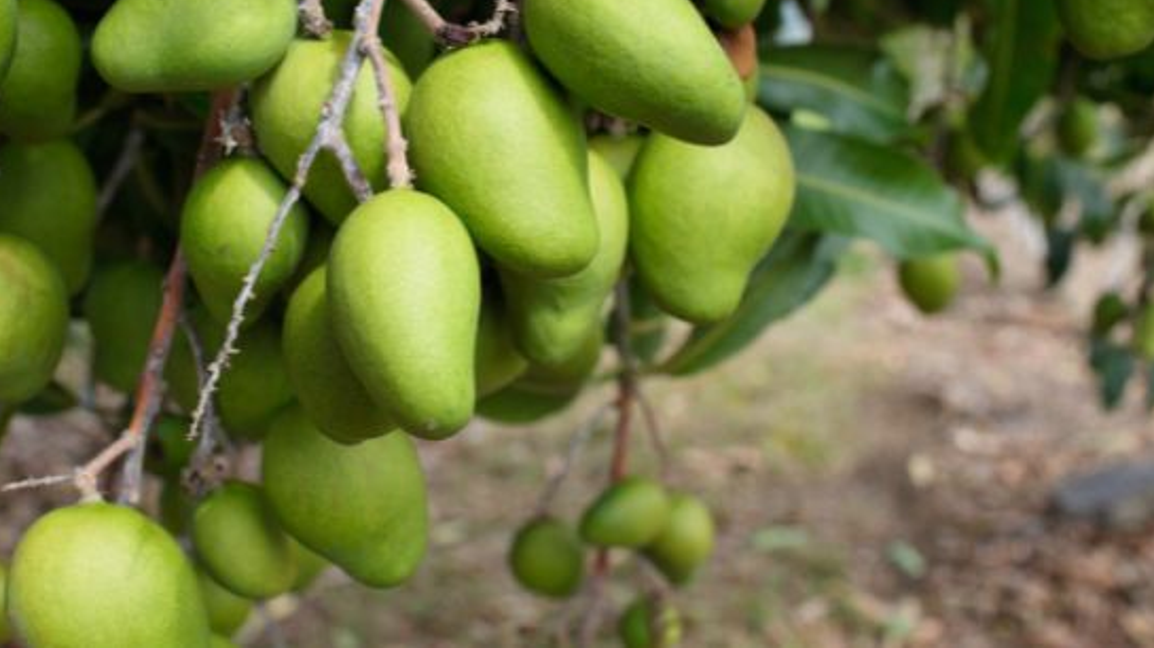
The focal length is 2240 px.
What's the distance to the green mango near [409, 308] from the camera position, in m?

0.799 metres.

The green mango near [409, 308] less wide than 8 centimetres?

Yes.

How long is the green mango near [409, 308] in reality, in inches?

3.5 inches.

